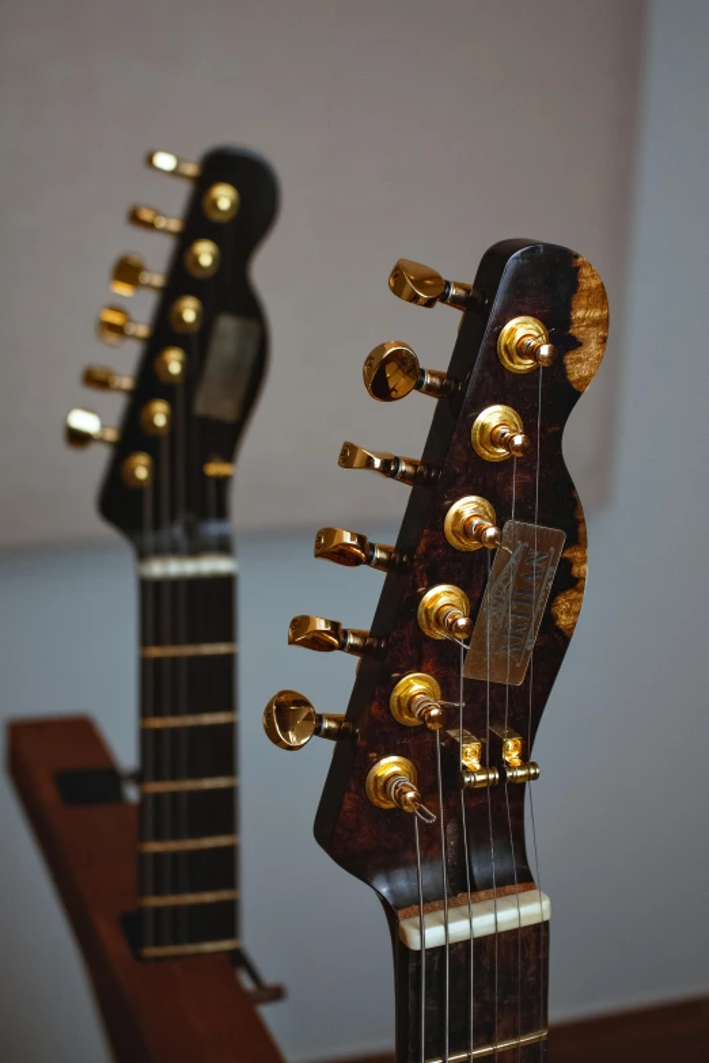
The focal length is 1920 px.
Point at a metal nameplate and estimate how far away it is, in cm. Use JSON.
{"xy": [514, 603], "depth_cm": 51.3}
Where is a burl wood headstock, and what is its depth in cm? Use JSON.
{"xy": [461, 588], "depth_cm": 50.7}
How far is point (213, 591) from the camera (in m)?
0.755
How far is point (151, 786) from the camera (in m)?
0.753
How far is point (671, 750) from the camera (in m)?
0.723
